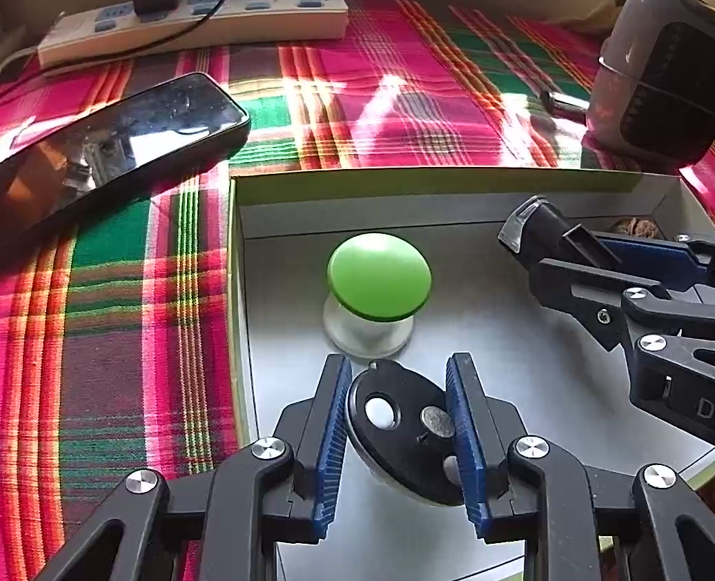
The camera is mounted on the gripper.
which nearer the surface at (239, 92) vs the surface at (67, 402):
the surface at (67, 402)
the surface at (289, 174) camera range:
15 centimeters
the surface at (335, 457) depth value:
9 centimeters
